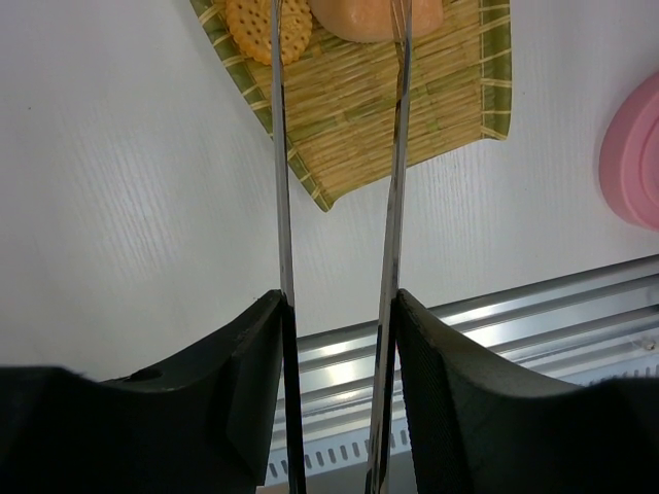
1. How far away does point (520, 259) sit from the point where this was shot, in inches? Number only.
12.4
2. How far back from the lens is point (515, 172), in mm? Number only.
290
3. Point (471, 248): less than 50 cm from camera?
yes
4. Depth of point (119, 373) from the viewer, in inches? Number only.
12.3
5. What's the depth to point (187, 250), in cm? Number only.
28.4
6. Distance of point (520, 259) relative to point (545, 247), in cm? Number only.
2.1
